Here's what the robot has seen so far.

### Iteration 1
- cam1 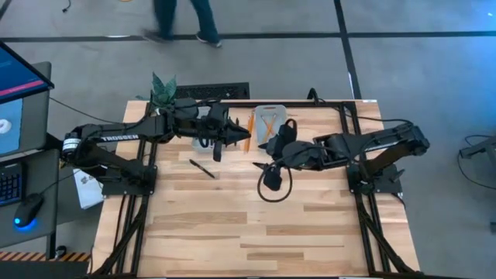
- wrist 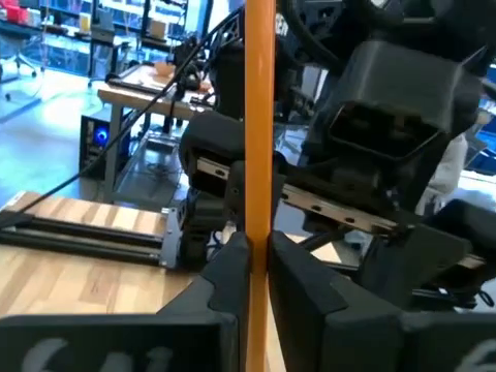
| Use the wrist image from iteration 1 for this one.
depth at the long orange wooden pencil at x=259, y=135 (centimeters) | 9.5 |

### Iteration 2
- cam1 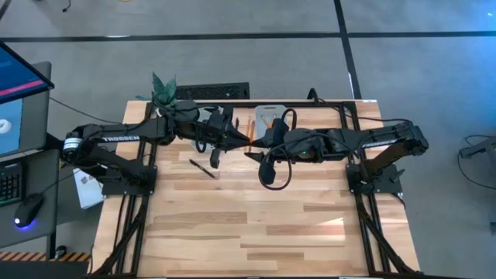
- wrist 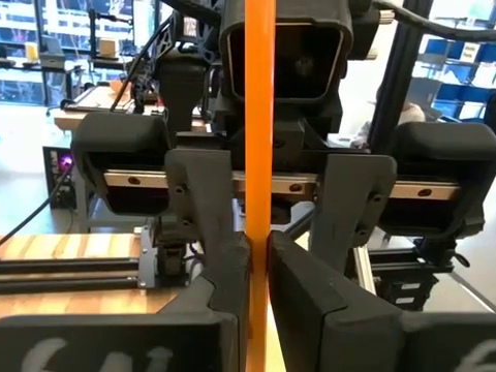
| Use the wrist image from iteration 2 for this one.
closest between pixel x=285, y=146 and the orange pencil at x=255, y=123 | orange pencil at x=255, y=123 |
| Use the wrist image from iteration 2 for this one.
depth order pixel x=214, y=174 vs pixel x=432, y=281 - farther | pixel x=432, y=281 |
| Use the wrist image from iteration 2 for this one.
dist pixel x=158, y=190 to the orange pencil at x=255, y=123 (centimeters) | 10.3 |
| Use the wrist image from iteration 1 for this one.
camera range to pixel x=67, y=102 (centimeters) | 389.4 |
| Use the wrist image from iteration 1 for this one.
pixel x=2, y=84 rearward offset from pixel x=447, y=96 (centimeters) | 363.4 |
